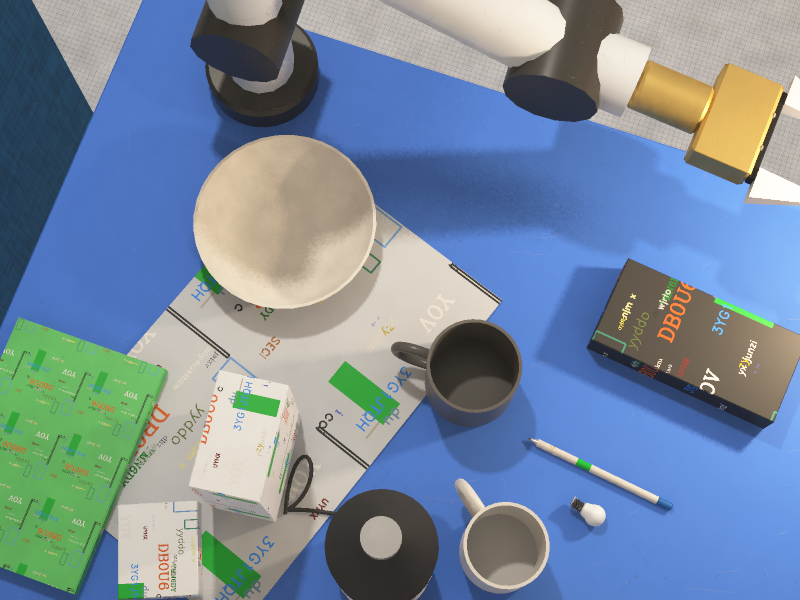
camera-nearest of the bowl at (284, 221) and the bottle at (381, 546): bottle
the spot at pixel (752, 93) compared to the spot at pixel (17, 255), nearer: spot at pixel (752, 93)
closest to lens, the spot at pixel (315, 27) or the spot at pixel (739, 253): spot at pixel (739, 253)
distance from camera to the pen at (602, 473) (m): 1.27
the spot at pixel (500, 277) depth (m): 1.33
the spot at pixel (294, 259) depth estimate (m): 1.33
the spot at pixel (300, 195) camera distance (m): 1.34
